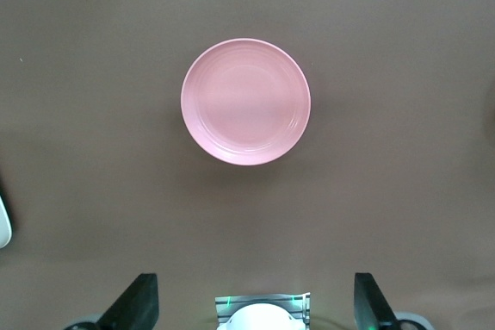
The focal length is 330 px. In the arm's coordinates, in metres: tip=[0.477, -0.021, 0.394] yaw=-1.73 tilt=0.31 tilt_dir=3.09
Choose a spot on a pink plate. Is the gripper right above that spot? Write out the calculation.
Pink plate: pixel (245, 92)
Where the gripper would land: (261, 97)
Offset right in the image ~ -0.025 m
Offset up in the image ~ 0.008 m
Image right, in the arm's axes = (cos(yaw), sin(yaw)) = (cos(-1.73), sin(-1.73)) = (-0.159, -0.987)
Image up, in the arm's axes = (-sin(yaw), cos(yaw)) = (0.987, -0.159)
Move = offset right * image right + offset up * image up = -0.025 * (-0.159, -0.987) + 0.008 * (0.987, -0.159) = (0.012, 0.023) m
New position = tip + move = (0.477, -0.021) + (0.012, 0.023) = (0.489, 0.002) m
Distance to move = sqrt(0.012**2 + 0.023**2) = 0.026 m
Lined up (within 0.02 m)? 0.026 >= 0.02, so no
